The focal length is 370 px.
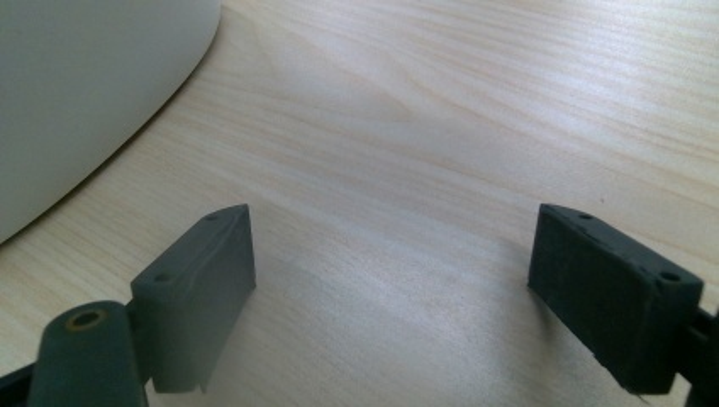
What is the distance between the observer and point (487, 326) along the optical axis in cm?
10.2

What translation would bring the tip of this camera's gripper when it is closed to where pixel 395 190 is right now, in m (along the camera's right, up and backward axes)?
(0.003, 0.011, -0.009)

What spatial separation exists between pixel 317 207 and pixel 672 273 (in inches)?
3.45

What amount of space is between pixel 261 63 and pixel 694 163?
163mm

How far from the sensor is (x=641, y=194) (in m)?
0.121

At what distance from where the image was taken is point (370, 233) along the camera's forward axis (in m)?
0.115

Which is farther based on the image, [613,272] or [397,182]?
[397,182]

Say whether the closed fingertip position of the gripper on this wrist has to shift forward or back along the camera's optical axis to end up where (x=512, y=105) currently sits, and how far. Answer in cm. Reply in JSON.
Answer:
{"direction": "forward", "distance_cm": 2.7}

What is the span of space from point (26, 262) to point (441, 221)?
12.7cm

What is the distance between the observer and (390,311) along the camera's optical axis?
10.4cm

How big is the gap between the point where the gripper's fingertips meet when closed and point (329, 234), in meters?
0.018

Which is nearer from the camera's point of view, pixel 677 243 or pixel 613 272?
pixel 613 272

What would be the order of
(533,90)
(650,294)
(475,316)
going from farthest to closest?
(533,90) → (475,316) → (650,294)

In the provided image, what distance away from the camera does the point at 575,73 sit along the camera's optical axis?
0.147 meters

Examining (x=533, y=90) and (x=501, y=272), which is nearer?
(x=501, y=272)

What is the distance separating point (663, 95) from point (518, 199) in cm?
8.0

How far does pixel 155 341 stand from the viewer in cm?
6.1

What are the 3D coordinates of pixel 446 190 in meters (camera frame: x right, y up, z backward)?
(0.029, 0.004, -0.122)

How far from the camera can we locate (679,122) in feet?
0.444

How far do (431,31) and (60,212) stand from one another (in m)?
0.155

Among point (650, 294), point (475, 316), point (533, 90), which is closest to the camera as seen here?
point (650, 294)

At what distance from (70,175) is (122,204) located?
25 mm

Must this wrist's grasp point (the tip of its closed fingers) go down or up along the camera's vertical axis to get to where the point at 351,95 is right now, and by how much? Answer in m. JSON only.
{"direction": "up", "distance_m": 0.048}

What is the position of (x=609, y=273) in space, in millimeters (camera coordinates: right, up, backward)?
(47, -13, -68)

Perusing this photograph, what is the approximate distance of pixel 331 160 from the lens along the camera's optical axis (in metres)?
0.127

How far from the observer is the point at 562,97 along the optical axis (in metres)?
0.141

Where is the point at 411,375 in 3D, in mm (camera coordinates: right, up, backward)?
(14, -45, -96)
